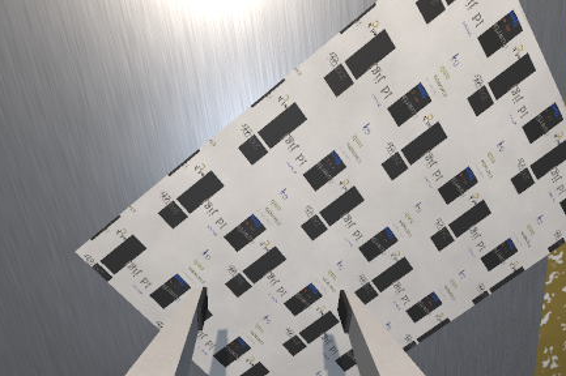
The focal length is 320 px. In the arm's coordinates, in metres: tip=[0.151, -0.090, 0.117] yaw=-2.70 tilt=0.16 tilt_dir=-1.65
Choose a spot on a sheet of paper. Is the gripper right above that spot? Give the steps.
Sheet of paper: pixel (361, 196)
Spot straight below the gripper: (262, 246)
Offset right in the image ≈ 0.063 m
Offset up in the image ≈ 0.034 m
Image right, in the arm's axes = (cos(yaw), sin(yaw)) = (cos(-2.70), sin(-2.70)) = (-0.904, -0.427)
Image up, in the arm's axes = (-sin(yaw), cos(yaw)) = (0.427, -0.904)
Move = offset right · image right + offset up · image up = 0.063 · (-0.904, -0.427) + 0.034 · (0.427, -0.904) = (-0.042, -0.058) m
Target = tip + move = (0.151, -0.090) + (-0.042, -0.058) = (0.109, -0.148) m
Distance to move = √((-0.042)² + (-0.058)²) = 0.072 m
Lined up (within 0.02 m)? 0.072 ≥ 0.02, so no
